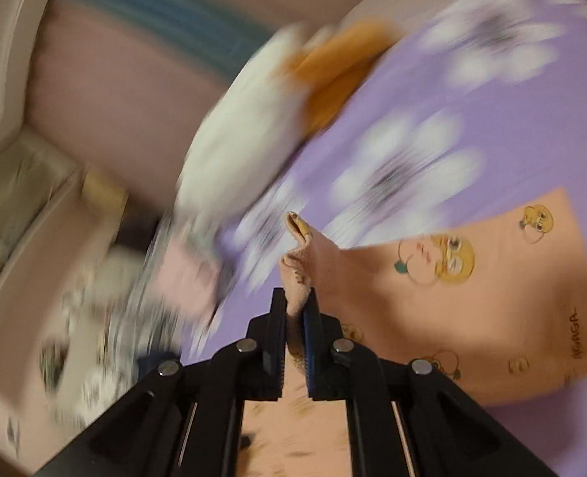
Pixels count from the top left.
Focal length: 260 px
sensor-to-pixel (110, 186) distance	1.35 metres
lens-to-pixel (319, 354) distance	0.07 metres
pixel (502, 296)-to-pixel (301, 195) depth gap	0.36 metres
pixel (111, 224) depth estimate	1.54 metres
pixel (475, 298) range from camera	0.14 metres
